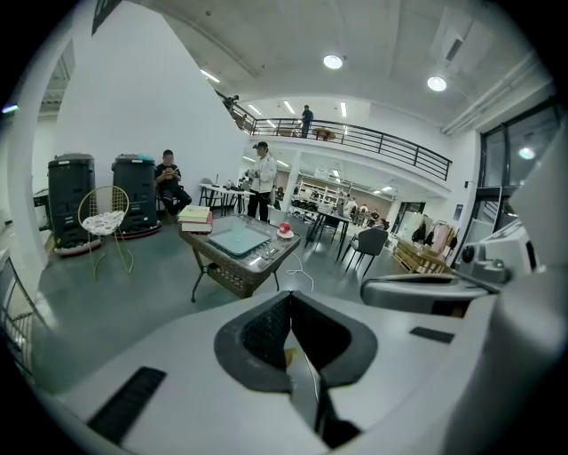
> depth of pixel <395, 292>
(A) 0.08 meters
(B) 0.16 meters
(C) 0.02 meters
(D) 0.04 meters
(A) 0.08 meters
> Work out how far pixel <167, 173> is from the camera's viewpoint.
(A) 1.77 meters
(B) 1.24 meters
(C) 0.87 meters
(A) 1.77 meters
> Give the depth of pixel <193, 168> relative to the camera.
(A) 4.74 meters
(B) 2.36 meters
(B) 2.36 meters
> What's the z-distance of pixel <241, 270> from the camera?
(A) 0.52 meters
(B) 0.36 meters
(A) 0.52 meters
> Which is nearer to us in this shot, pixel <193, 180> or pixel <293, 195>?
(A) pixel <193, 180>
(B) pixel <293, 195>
(A) pixel <193, 180>
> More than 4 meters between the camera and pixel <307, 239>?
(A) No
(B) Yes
(A) No
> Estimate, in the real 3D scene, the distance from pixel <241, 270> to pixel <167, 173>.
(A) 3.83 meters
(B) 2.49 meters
(B) 2.49 meters
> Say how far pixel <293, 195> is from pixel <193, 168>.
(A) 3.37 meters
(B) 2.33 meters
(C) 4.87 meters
(A) 3.37 meters
